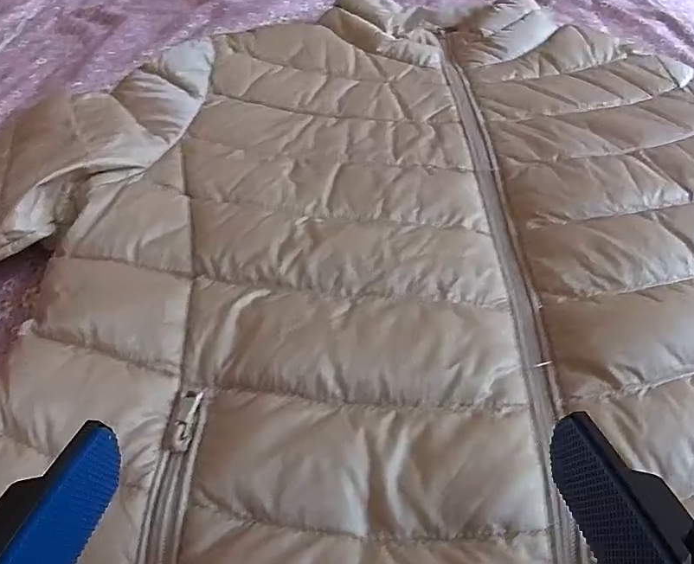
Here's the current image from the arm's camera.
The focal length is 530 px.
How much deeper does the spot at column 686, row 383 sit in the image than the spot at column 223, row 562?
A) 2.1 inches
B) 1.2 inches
B
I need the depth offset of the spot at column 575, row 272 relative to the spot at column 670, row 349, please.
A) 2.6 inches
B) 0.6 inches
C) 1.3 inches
C
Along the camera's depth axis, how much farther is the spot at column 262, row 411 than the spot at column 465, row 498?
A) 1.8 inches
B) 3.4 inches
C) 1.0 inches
C
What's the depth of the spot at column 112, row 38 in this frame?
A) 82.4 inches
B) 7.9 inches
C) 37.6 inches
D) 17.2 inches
D
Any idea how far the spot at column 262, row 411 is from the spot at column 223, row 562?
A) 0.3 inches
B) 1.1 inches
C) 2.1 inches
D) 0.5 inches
C
